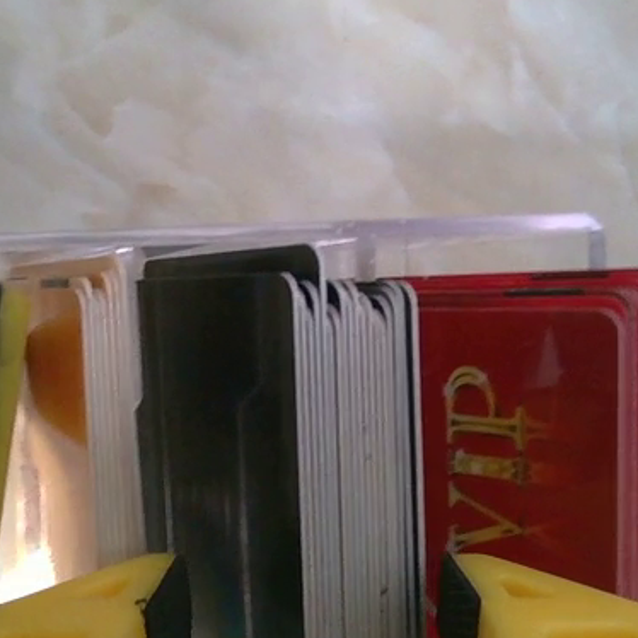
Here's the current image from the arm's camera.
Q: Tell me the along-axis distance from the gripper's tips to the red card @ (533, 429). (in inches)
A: 0.4 inches
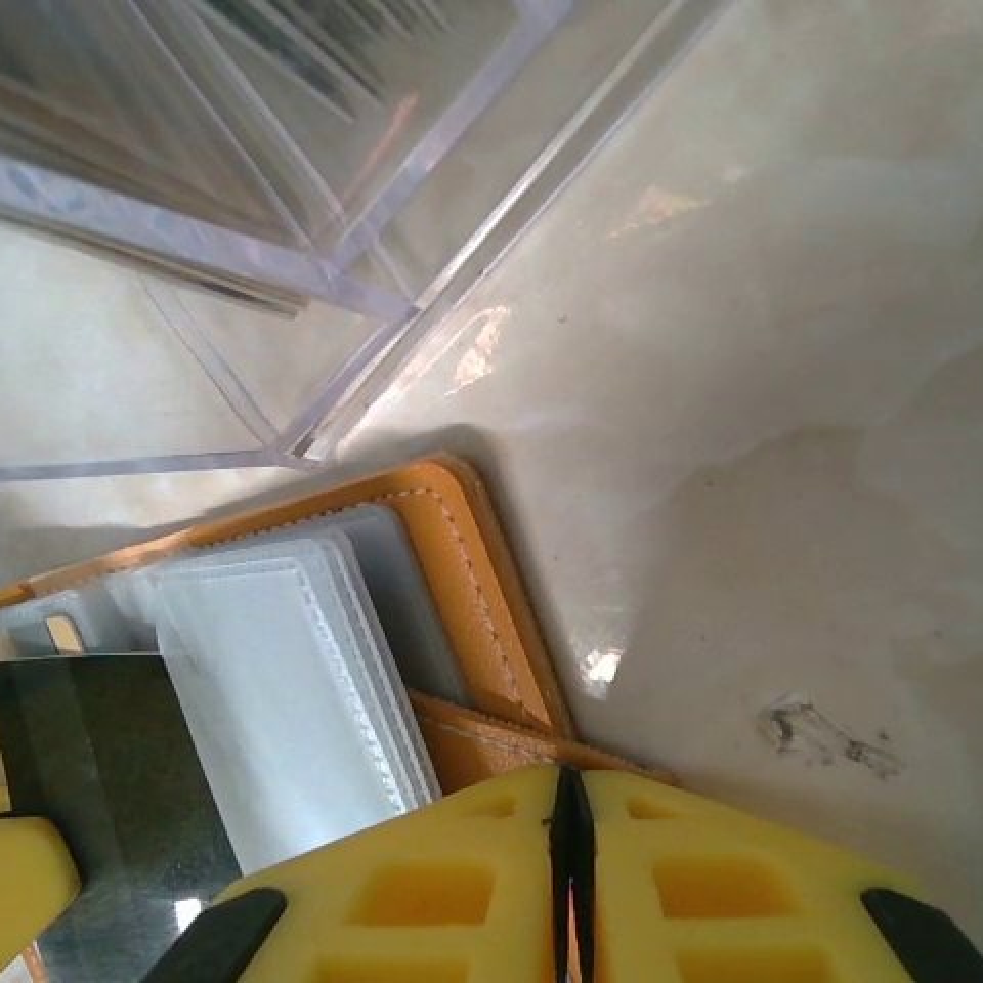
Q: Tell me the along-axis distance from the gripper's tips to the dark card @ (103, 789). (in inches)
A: 1.2 inches
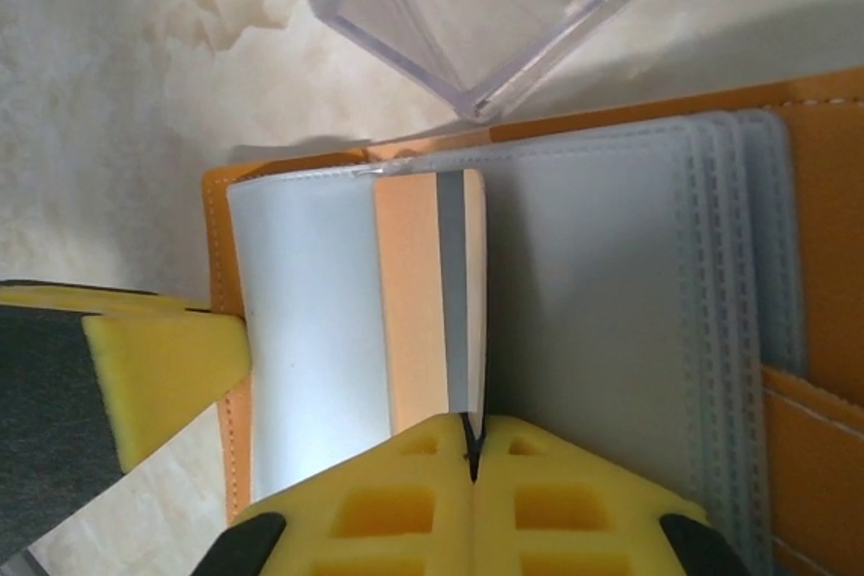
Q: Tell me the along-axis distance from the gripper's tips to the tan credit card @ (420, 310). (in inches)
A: 0.9 inches
